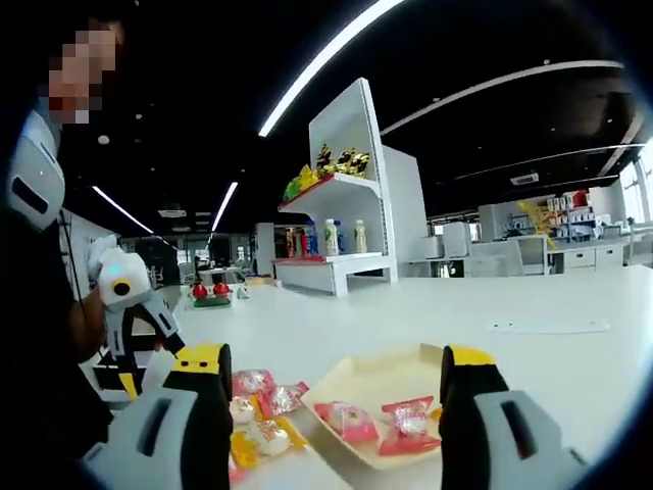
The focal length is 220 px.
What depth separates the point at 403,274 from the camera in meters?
2.813

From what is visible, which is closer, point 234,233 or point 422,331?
point 422,331

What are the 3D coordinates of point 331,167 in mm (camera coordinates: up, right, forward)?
(367, -25, 960)

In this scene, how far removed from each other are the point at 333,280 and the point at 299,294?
0.187 meters

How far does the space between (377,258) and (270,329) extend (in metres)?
0.653

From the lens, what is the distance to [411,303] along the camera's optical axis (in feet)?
1.993

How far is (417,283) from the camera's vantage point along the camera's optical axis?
94.5 cm

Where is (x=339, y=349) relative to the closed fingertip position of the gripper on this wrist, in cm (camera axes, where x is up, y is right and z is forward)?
(-13.2, -0.6, 23.0)

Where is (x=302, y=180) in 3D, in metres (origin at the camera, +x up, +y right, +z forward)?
(0.387, -0.199, 1.209)

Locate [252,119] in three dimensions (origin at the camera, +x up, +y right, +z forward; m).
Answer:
(1.657, -1.100, 2.312)

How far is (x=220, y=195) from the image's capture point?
434.2 cm

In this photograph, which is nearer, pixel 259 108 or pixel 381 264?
pixel 381 264

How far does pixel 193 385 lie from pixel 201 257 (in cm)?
610.3

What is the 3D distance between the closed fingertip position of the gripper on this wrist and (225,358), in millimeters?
78

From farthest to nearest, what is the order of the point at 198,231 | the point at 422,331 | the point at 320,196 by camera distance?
the point at 198,231
the point at 320,196
the point at 422,331

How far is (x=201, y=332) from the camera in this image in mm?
439

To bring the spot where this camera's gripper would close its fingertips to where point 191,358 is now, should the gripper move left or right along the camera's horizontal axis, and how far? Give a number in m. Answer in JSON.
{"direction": "left", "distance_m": 0.073}

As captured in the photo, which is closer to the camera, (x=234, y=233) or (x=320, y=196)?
(x=320, y=196)

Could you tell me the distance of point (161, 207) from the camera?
13.234ft

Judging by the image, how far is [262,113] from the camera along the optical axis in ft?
7.326

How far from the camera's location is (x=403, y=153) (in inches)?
131.65

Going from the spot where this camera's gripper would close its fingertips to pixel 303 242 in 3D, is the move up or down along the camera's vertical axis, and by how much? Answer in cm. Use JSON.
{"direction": "up", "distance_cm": 7.8}

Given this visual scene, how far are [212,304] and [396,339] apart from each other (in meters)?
0.684

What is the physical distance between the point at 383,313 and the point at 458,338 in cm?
25.4

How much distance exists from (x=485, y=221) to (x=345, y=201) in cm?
523.2

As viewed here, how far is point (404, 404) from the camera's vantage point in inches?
6.01

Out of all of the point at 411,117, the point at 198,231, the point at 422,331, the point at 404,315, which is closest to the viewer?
the point at 422,331
